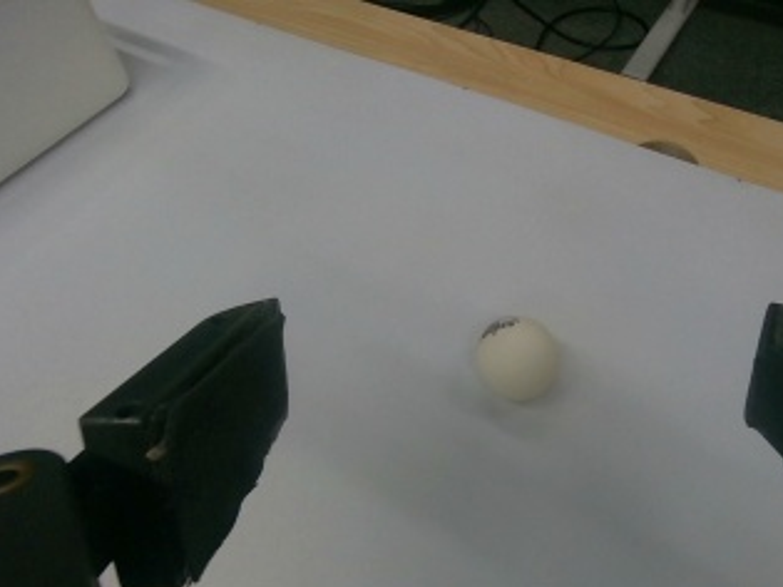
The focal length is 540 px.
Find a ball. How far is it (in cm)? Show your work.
Location: (513, 356)
Opposite edges: (473, 359), (560, 359)
Apparent size = 560 − 473 = 87 px
Real size ≈ 4.0 cm
Distance from the camera = focal length × real size / apparent size = 540 × 4.0 / 87 = 24.8 cm
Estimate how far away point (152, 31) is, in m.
0.451
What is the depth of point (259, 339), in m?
0.079
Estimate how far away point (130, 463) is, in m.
0.059
